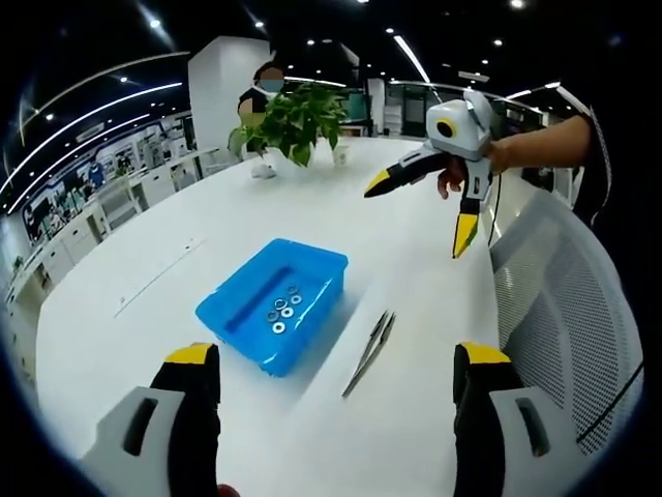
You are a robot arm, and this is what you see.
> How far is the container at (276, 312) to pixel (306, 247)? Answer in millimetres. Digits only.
96
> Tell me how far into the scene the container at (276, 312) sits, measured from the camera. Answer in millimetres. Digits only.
265
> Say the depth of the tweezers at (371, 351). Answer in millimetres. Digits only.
219
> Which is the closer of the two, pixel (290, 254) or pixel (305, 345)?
pixel (305, 345)
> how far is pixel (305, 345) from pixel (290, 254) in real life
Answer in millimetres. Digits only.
139
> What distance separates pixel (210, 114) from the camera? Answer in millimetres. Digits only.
2587
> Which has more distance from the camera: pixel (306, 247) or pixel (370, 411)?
pixel (306, 247)
